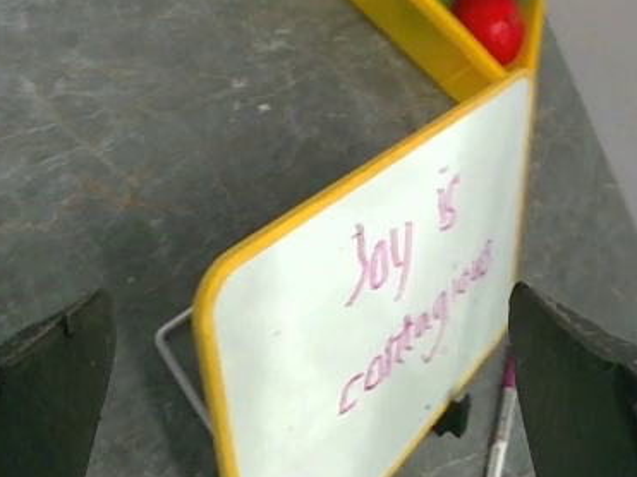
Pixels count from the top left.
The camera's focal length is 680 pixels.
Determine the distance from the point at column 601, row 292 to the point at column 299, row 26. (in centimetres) ~41.6 cm.
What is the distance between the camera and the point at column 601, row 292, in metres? ~0.694 m.
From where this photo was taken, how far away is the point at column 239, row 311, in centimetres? ~24.4 cm.
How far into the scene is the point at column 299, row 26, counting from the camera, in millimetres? ~524 mm.
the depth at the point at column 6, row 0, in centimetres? ~37.4 cm.
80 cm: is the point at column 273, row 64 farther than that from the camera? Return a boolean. False
